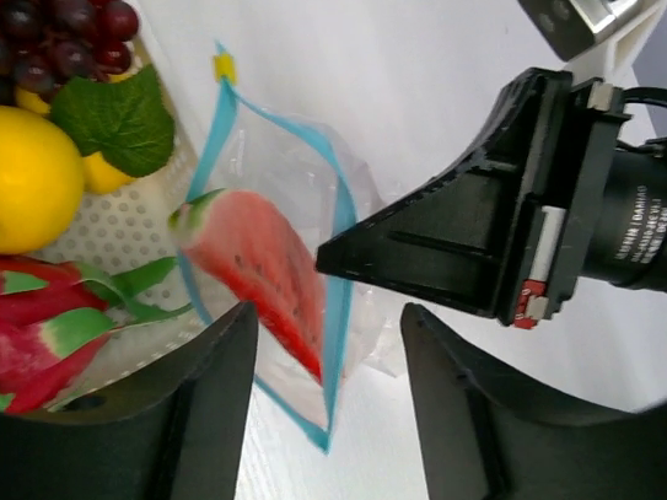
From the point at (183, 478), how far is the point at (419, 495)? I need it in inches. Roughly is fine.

15 inches

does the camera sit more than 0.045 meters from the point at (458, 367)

Yes

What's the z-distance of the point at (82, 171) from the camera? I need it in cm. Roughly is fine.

29 centimeters

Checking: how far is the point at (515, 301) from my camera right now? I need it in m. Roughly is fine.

0.18 meters

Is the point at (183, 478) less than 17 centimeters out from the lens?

Yes

